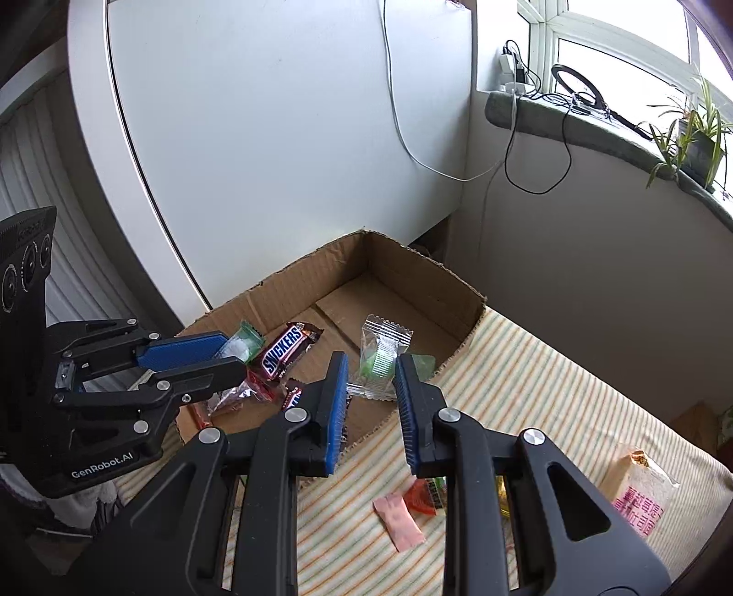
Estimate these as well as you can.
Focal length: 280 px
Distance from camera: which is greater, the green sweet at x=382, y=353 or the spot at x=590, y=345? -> spot at x=590, y=345
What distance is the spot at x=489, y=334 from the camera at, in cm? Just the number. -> 27.3
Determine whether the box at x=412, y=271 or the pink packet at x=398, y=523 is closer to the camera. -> pink packet
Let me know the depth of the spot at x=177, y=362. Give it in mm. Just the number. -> 135
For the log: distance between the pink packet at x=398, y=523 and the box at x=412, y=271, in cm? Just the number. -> 23.5
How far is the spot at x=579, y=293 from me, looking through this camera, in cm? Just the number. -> 53.1
